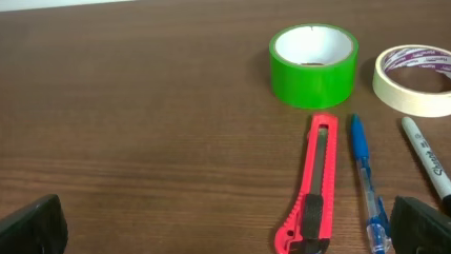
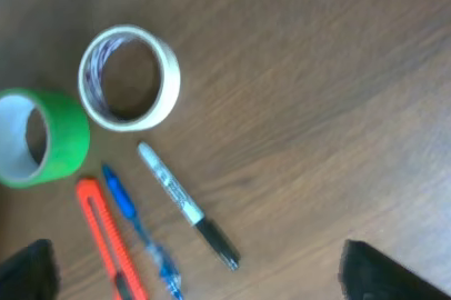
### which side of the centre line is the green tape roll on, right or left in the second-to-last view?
Right.

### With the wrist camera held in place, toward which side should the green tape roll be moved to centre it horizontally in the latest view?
Right.

